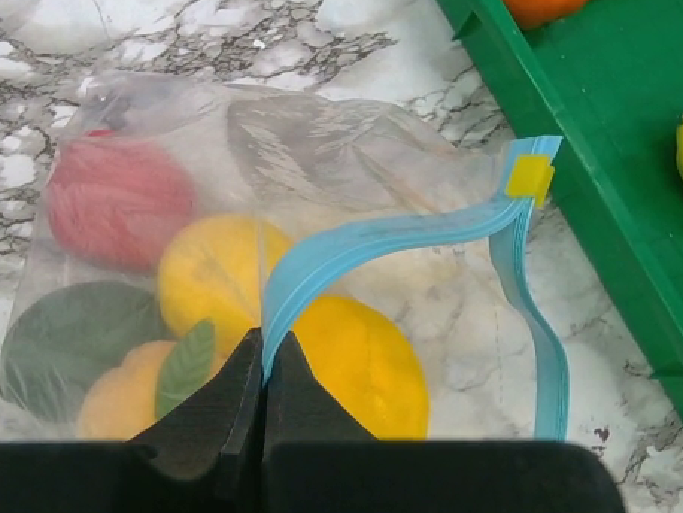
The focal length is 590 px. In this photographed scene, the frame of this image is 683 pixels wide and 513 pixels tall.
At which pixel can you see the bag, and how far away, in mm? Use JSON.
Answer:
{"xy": [266, 157], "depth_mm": 357}

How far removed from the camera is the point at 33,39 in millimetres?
359

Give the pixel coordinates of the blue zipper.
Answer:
[384, 243]

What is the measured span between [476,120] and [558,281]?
11.8 cm

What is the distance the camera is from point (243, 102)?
1.197ft

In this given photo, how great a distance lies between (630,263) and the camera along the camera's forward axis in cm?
33.4

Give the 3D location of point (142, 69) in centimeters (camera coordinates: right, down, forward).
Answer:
(-12.7, -12.0, 36.6)

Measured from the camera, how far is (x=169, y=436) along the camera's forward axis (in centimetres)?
7.9

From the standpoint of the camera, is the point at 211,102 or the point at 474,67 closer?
the point at 211,102

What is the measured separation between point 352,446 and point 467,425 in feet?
1.134

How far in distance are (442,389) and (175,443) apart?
0.301m

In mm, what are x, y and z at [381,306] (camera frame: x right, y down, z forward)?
(24, 31, 363)

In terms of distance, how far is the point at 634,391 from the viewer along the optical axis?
378 mm

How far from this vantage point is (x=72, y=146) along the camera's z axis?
1.082 feet

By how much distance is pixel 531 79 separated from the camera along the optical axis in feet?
1.102

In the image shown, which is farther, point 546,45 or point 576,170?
point 546,45

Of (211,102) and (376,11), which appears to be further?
(376,11)

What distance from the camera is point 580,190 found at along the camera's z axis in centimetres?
35.3

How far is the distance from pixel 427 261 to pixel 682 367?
15.7 centimetres
